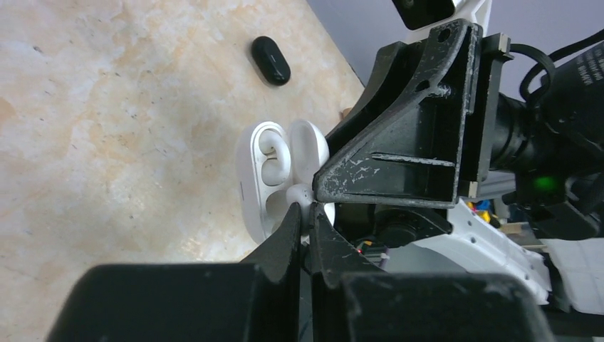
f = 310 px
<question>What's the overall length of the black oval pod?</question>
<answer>2.6 inches.</answer>
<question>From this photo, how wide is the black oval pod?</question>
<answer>1.4 inches.</answer>
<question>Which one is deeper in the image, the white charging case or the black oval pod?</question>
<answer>The black oval pod.</answer>
